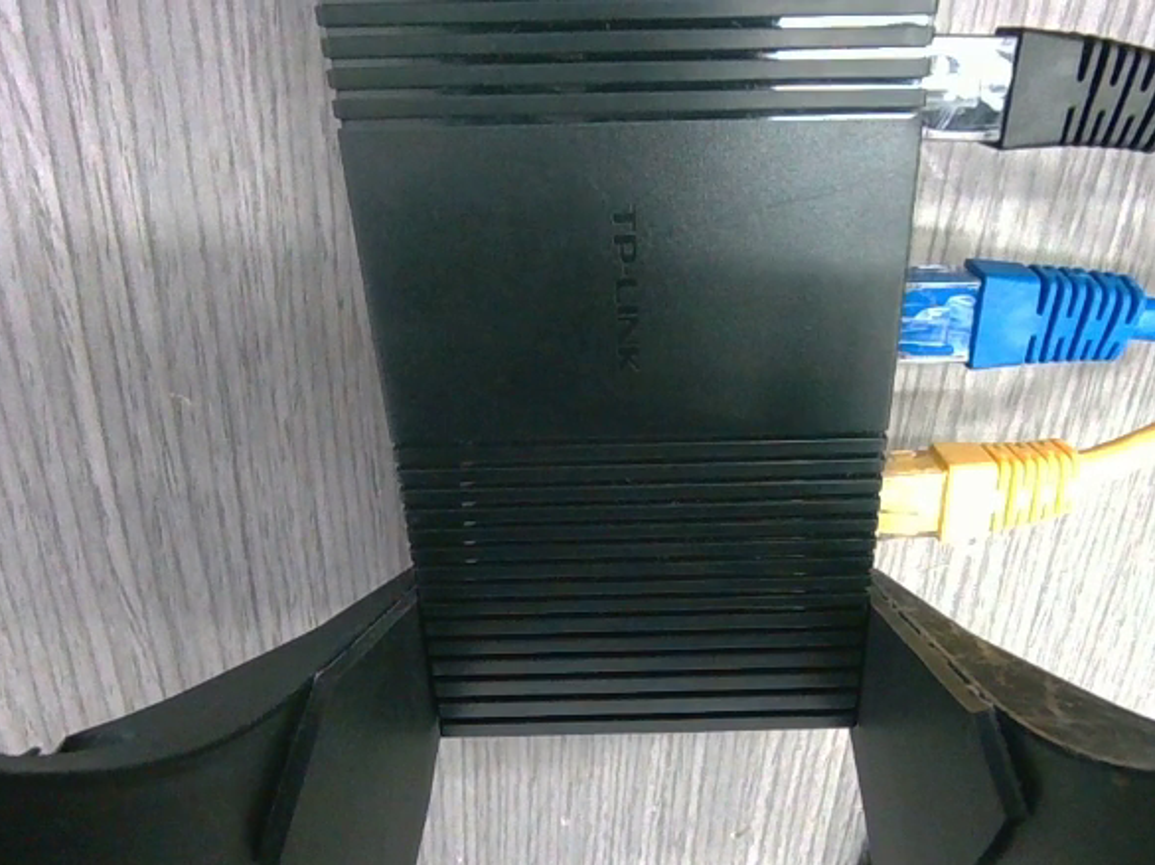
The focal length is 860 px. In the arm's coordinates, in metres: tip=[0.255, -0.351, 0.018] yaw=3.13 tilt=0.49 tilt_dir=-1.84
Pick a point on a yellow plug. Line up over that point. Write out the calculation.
Yellow plug: pixel (962, 492)
Where the gripper would land: (638, 580)
Offset right in the image ≈ 0.046 m
Offset up in the image ≈ 0.024 m
Image right, in the arm's axes = (cos(yaw), sin(yaw)) = (cos(3.13), sin(3.13)) = (-1.000, 0.012)
Image up, in the arm's axes = (-sin(yaw), cos(yaw)) = (-0.012, -1.000)
Move = offset right × image right + offset up × image up = 0.046 × (-1.000, 0.012) + 0.024 × (-0.012, -1.000) = (-0.046, -0.023) m
Goal = tip + move = (0.255, -0.351) + (-0.046, -0.023) = (0.209, -0.374) m
Distance to move = √((-0.046)² + (-0.023)²) = 0.051 m
Already lined up (within 0.02 m)? 0.051 ≥ 0.02, so no
